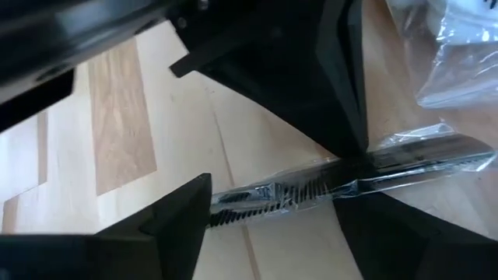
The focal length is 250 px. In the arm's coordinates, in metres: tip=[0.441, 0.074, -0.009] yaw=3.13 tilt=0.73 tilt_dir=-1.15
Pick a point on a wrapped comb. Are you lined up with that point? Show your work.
Wrapped comb: pixel (327, 187)
Going straight down, the gripper lands at: (274, 184)
Gap right in the image ≈ 0.022 m
Gap up in the image ≈ -0.002 m
Image right, in the arm's axes = (cos(yaw), sin(yaw)) = (cos(3.13), sin(3.13)) = (-1.000, 0.012)
Image up, in the arm's axes = (-sin(yaw), cos(yaw)) = (-0.012, -1.000)
Move = gap right × image right + gap up × image up = 0.022 × (-1.000, 0.012) + (-0.002) × (-0.012, -1.000) = (-0.022, 0.002) m
New position = tip + move = (0.441, 0.074) + (-0.022, 0.002) = (0.419, 0.076) m
Distance to move = √((-0.022)² + 0.002²) = 0.022 m
Lined up (within 0.02 m)? 0.022 ≥ 0.02, so no
